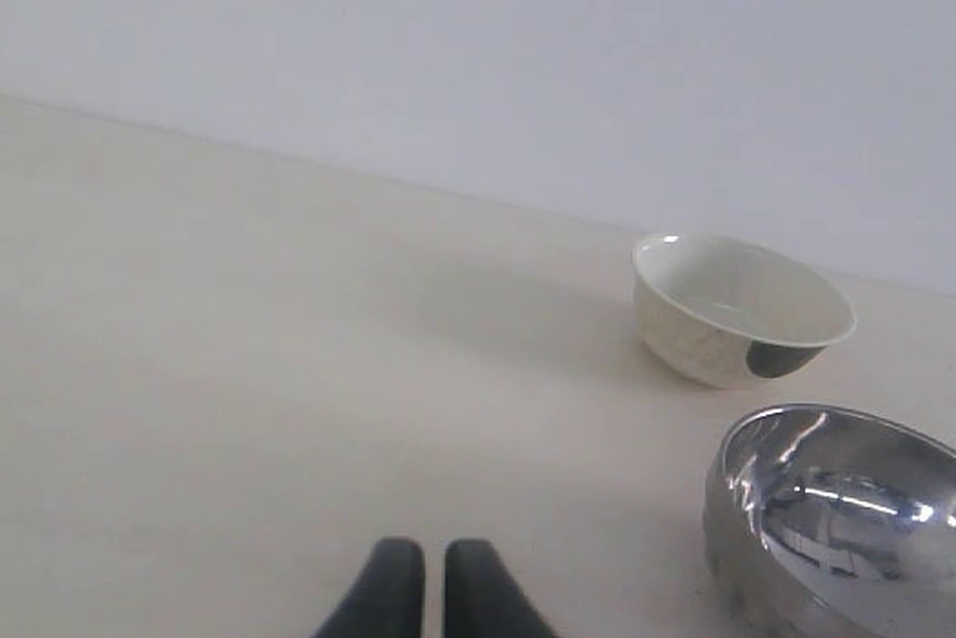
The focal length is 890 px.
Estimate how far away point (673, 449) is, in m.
0.44
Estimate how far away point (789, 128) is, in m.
0.62
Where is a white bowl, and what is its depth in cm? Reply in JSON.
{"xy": [760, 319], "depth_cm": 53.4}
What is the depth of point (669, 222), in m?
0.67
